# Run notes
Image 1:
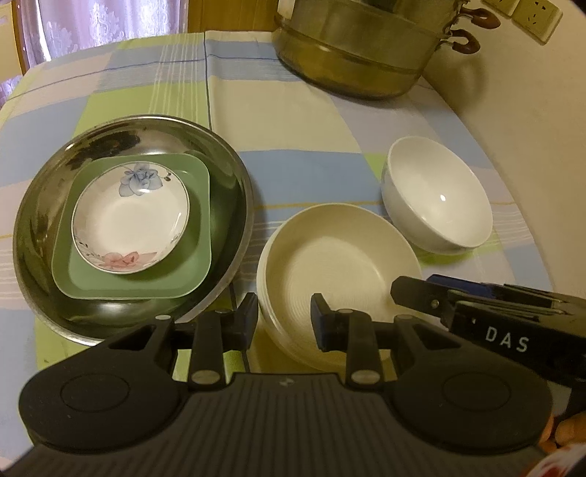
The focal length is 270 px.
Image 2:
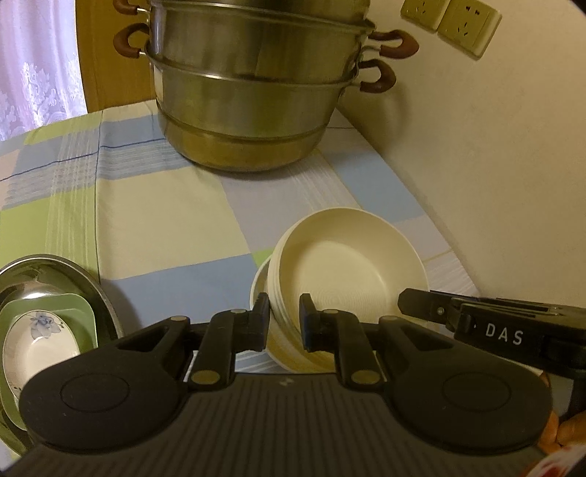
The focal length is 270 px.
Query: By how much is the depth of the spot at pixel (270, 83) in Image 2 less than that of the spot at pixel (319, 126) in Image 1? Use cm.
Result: 7.6 centimetres
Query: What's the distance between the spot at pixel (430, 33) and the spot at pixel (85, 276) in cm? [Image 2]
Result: 55.9 centimetres
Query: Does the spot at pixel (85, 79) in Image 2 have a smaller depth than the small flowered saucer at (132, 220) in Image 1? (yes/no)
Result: no
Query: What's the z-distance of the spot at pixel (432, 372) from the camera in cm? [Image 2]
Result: 5.6 centimetres
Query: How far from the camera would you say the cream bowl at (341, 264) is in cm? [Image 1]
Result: 20.4 centimetres
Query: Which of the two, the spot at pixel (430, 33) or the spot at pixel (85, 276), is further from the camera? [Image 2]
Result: the spot at pixel (430, 33)
